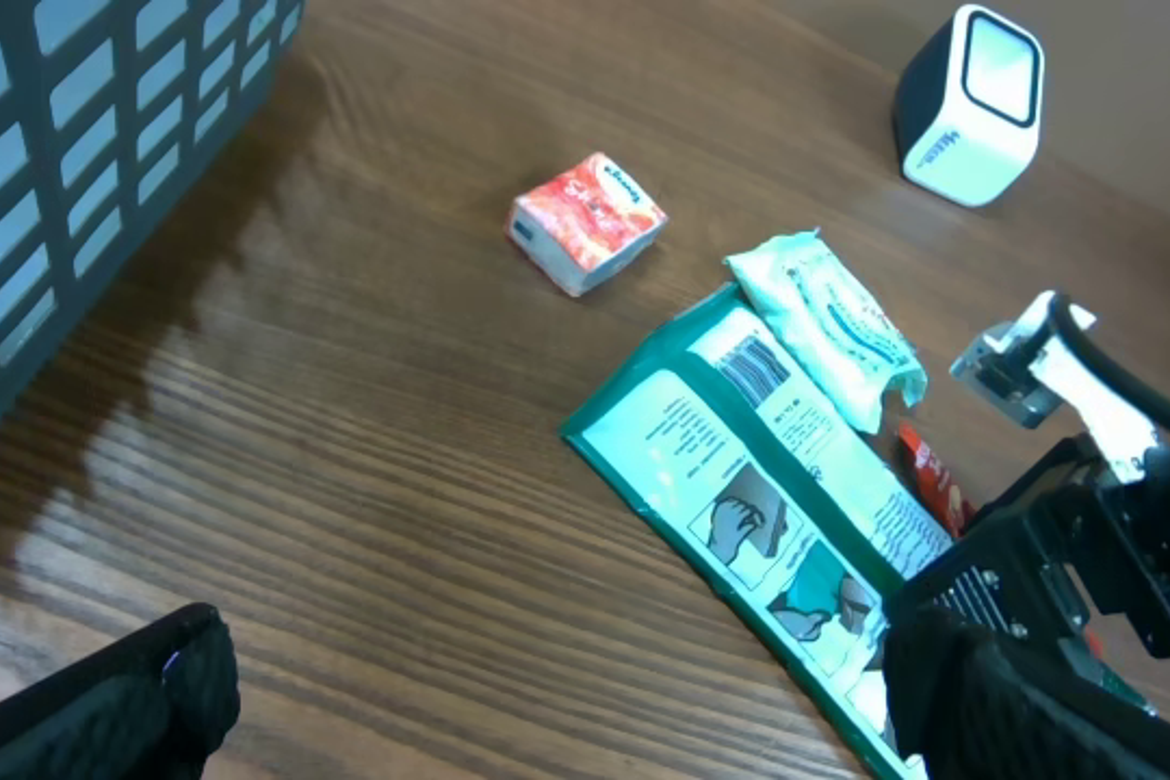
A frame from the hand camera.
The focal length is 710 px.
For this image, determine the depth of the barcode at (750, 365). Answer in cm. Number only. 36.0
length the packet at (833, 326) please
Answer in cm. Number only. 10.3
